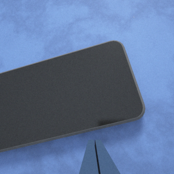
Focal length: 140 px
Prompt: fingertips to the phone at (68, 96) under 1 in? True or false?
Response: False.

